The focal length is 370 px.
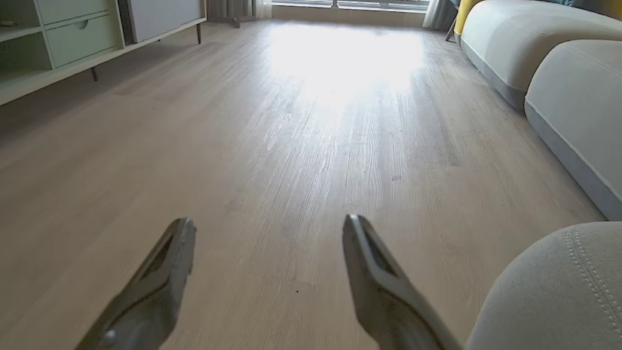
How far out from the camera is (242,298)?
2.366ft

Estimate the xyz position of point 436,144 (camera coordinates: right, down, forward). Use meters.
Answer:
(0.428, -0.107, 1.352)

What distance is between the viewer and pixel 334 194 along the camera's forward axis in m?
1.05

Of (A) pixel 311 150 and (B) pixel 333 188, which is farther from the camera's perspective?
(A) pixel 311 150

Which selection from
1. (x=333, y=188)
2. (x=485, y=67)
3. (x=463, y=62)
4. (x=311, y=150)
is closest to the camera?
(x=333, y=188)

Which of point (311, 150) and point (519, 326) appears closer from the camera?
point (519, 326)

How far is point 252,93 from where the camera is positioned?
1702 mm

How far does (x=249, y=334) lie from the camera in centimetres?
65.6

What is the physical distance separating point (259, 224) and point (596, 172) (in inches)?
33.49

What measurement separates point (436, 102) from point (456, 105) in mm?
80

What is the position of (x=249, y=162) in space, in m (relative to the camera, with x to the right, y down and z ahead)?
(-0.194, -0.039, 1.163)

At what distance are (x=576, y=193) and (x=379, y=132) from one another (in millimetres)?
602

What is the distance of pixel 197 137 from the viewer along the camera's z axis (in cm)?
129.1

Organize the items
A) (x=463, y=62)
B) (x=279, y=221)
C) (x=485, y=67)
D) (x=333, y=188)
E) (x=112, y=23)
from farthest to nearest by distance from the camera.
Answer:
(x=463, y=62), (x=485, y=67), (x=112, y=23), (x=333, y=188), (x=279, y=221)

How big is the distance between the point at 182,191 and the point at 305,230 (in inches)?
14.52

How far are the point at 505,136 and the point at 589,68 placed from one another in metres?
0.36

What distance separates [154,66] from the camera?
1998 mm

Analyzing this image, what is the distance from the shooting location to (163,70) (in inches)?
76.00

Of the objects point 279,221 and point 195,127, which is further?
point 195,127

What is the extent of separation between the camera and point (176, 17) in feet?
6.79

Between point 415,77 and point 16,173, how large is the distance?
180.6cm

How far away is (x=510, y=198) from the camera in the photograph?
1.09m

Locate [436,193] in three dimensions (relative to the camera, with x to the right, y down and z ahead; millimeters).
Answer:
(346, 51, 1088)
